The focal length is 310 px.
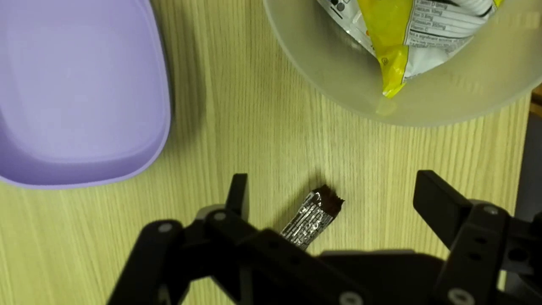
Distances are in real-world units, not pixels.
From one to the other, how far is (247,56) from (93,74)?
0.135 metres

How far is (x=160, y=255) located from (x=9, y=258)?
337mm

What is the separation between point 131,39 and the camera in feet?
0.859

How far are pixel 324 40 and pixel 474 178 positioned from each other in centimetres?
19.1

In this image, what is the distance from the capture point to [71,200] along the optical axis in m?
0.300

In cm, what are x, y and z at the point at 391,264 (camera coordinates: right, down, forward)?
(3.4, 3.3, 8.9)

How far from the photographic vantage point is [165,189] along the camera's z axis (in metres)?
0.296

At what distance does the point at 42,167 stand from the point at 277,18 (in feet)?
0.834

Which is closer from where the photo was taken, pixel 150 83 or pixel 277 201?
pixel 150 83

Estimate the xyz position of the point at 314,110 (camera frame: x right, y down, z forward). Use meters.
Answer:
(0.036, -0.034, 0.276)

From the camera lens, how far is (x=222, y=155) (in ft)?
0.942

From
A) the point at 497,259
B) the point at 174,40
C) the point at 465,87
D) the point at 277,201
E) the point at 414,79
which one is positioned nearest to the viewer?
the point at 497,259

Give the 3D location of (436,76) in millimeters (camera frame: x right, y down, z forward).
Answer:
(126, -56, 239)

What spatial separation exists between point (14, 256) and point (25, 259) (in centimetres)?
1.1

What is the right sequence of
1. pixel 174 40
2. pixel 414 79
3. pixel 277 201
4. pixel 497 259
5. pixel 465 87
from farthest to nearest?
pixel 277 201, pixel 174 40, pixel 414 79, pixel 465 87, pixel 497 259

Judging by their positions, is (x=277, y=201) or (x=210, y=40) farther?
(x=277, y=201)

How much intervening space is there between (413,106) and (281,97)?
10.9cm

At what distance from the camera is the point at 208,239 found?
0.109m

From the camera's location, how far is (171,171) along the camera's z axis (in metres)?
0.292

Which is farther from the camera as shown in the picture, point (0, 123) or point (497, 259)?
point (0, 123)

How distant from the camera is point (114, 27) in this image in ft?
0.852

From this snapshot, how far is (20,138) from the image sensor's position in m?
0.284

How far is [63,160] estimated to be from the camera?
28.8 centimetres
